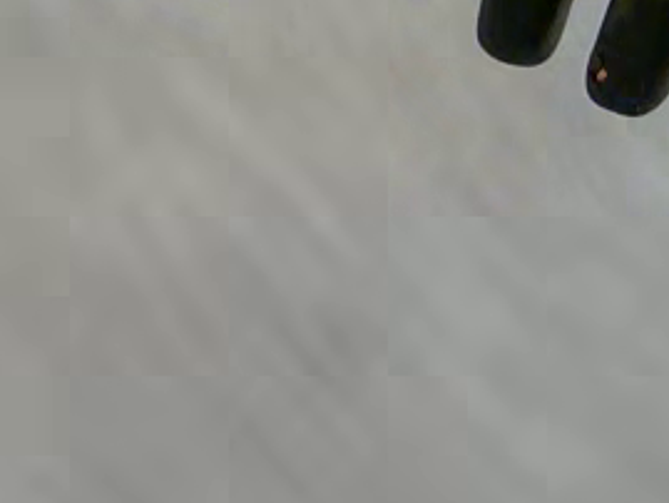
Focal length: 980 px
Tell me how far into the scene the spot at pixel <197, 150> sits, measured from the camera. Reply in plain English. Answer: Close to 57.3 cm.
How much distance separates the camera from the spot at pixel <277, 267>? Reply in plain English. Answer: It's about 60.1 cm away.
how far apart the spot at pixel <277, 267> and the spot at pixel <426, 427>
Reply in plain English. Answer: approx 15.1 cm
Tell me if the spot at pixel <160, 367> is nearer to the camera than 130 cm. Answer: Yes.
